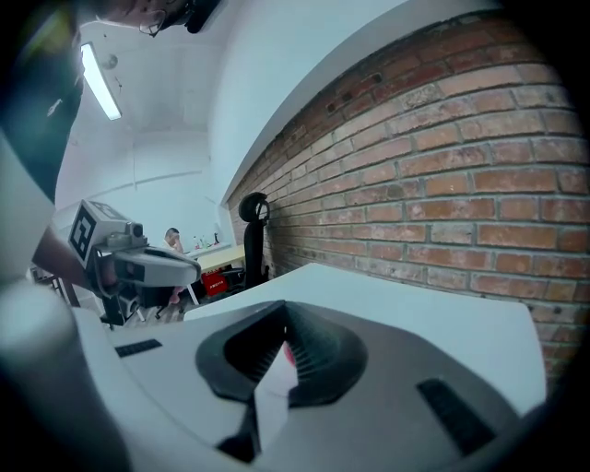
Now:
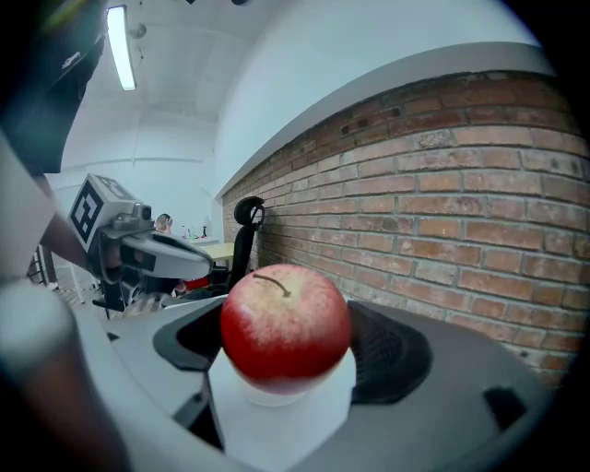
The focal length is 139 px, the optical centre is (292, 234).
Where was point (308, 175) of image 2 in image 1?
[304, 160]
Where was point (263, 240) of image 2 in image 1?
[272, 234]
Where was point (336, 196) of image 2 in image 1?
[335, 175]
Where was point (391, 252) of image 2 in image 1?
[402, 220]
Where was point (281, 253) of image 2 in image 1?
[292, 243]
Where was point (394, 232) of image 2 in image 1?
[401, 199]
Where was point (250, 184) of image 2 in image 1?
[250, 183]
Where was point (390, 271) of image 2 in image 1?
[404, 240]
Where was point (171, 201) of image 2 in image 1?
[178, 215]
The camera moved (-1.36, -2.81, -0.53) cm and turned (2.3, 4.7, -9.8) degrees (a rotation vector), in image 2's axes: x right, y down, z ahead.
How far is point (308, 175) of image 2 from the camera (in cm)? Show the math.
In image 1: (304, 160)
Lens distortion: small
Corrected for the turn = (304, 160) rotated by (-2.3, -4.7, 9.8) degrees = (304, 170)
Disparity in y = 170 - 175 = -5 px, too small to triangulate
Estimated depth ~ 61.2 cm
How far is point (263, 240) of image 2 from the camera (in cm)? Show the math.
In image 1: (272, 234)
Lens distortion: small
Corrected for the turn = (272, 234) rotated by (-2.3, -4.7, 9.8) degrees = (260, 235)
Disparity in y = 235 - 240 = -5 px, too small to triangulate
Estimated depth ~ 100.9 cm
